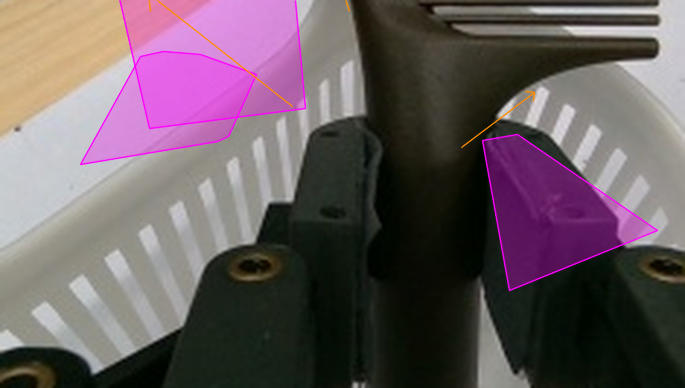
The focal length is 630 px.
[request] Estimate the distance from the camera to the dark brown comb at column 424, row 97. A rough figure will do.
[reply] That's 10 cm.
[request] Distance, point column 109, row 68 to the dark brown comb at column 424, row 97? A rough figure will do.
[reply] It's about 18 cm.
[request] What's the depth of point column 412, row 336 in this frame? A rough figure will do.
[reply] Estimated at 10 cm.
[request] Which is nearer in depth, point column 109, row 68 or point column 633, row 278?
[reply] Closer: point column 633, row 278
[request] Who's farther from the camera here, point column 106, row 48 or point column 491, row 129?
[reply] The farther one is point column 106, row 48.
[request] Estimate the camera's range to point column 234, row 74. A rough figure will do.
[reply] About 24 cm from the camera.
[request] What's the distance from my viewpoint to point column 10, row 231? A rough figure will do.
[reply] Roughly 21 cm from the viewpoint.
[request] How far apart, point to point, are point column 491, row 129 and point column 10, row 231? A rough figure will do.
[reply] About 17 cm.
